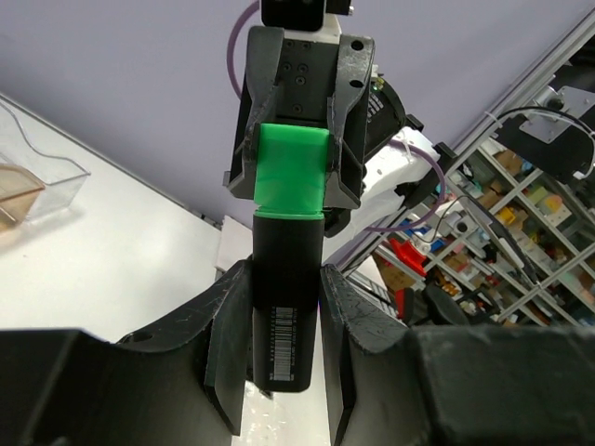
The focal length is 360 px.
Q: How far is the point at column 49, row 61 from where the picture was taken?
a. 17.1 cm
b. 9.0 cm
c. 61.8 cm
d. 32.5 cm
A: c. 61.8 cm
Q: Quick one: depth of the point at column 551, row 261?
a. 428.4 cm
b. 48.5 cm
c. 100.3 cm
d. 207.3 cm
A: a. 428.4 cm
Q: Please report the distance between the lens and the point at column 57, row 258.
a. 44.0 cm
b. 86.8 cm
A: a. 44.0 cm
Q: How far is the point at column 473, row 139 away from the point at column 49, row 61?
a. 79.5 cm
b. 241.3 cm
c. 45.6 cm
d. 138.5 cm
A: a. 79.5 cm
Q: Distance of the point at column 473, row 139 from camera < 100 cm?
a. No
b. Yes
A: b. Yes
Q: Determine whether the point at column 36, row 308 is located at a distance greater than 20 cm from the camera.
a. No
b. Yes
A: b. Yes
